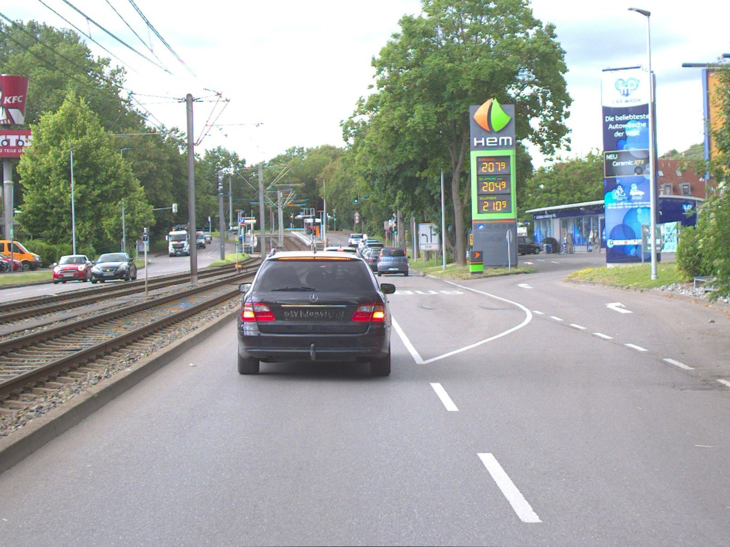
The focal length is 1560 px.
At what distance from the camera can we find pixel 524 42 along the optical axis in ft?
238

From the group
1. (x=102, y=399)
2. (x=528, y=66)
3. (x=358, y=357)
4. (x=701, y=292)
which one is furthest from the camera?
(x=528, y=66)

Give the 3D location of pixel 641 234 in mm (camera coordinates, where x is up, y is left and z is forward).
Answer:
(1491, -10471, 59274)

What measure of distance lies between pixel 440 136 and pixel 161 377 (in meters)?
57.3

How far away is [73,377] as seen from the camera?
17298 mm

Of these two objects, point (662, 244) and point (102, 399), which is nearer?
point (102, 399)

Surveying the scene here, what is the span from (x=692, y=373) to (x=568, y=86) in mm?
56733

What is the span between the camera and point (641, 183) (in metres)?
59.2

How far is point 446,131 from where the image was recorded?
7664cm

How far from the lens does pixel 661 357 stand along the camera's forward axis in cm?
2175

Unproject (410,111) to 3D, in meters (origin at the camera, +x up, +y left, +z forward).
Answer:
(7.57, -2.15, 73.70)

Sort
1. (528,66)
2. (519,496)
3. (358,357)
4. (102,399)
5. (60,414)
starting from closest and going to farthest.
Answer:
1. (519,496)
2. (60,414)
3. (102,399)
4. (358,357)
5. (528,66)

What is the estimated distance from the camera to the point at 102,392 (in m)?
14.4

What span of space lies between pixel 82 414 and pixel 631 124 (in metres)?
48.4

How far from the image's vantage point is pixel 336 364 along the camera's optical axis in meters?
17.1

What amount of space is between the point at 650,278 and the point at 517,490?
38.7 m

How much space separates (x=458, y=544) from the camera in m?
8.11

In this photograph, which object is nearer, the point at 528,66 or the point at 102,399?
the point at 102,399

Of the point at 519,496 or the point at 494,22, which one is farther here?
the point at 494,22

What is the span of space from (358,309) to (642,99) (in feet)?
145

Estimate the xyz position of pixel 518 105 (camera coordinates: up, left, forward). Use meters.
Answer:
(7.67, -7.10, 72.02)

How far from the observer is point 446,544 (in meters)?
8.06

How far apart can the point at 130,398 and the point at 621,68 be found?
152 ft
